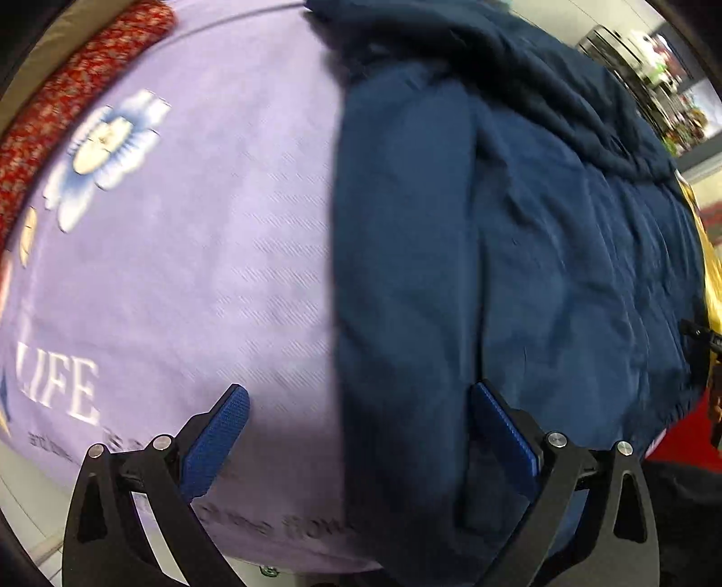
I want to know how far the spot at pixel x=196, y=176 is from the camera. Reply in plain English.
I'd estimate 15.9 cm.

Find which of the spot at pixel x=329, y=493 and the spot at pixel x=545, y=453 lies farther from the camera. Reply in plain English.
The spot at pixel x=329, y=493 is more distant.

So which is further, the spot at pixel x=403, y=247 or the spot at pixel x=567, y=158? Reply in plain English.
The spot at pixel x=567, y=158, I'd say.

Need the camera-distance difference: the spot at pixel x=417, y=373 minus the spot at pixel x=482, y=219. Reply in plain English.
Something like -3.1 cm.

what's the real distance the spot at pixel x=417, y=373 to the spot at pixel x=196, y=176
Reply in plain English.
It's about 19.1 cm.

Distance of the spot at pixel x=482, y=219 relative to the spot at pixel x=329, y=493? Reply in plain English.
Best guess: 19.7 cm.

